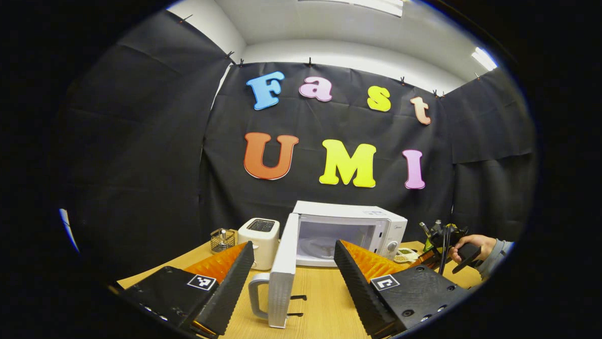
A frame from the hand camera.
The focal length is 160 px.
Q: Which is the more faraway one, pixel (243,212) or pixel (266,81)? Answer in a sentence.
A: Of pixel (243,212) and pixel (266,81), the one farther from the camera is pixel (266,81).
Q: I want to know how far pixel (293,125) is from the camera. Use inches. Answer in a sentence.
A: Along the camera's viewing axis, pixel (293,125) is 35.3 in out.
Q: Say whether pixel (211,130) sits closer to the lens than pixel (307,288) does.
A: no
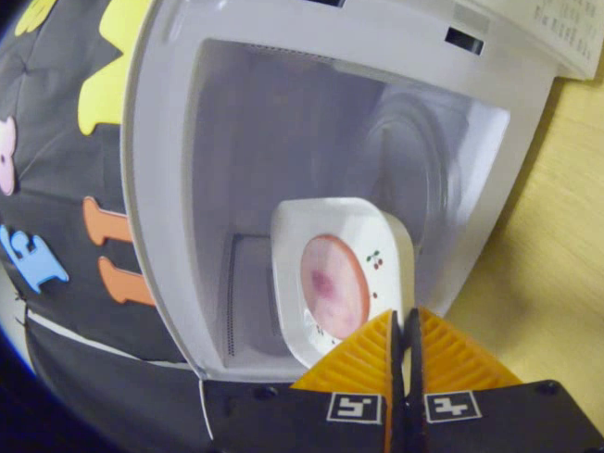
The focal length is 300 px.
Q: Which is the more faraway one, pixel (156,263) or pixel (328,225)? Answer in a sentence.
A: Of pixel (156,263) and pixel (328,225), the one farther from the camera is pixel (328,225).
Q: I want to know how far pixel (165,107) is from the camera. Use inches. Answer in a sentence.
A: Along the camera's viewing axis, pixel (165,107) is 4.6 in out.
Q: Say whether pixel (590,289) sits closer to the lens than pixel (471,148) does.
A: yes
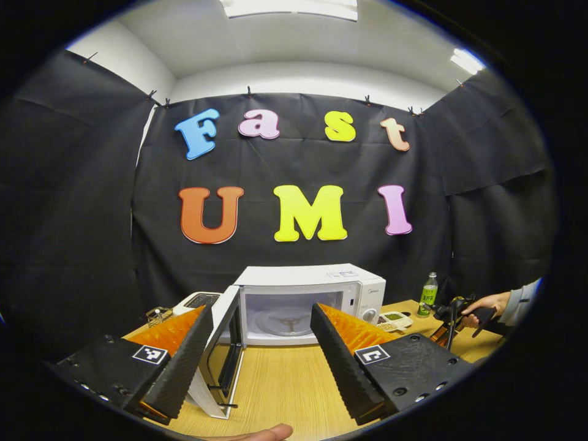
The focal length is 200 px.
Q: I want to know how far pixel (201,183) is from the camera. Use inches. Answer in a sentence.
A: Along the camera's viewing axis, pixel (201,183) is 31.8 in out.
Q: Say whether pixel (278,358) sits closer to the lens than pixel (103,273) does.
A: yes
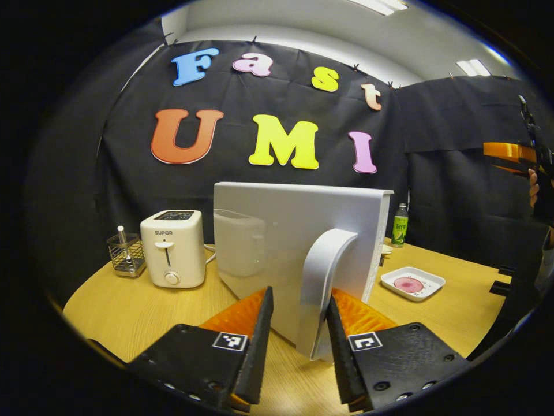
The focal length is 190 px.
Q: I want to know how far pixel (368,199) is from the camera. Use inches. Answer in a sentence.
A: Along the camera's viewing axis, pixel (368,199) is 4.4 in out.
Q: Say whether pixel (397,93) sits closer to the lens than pixel (342,226) does.
A: no
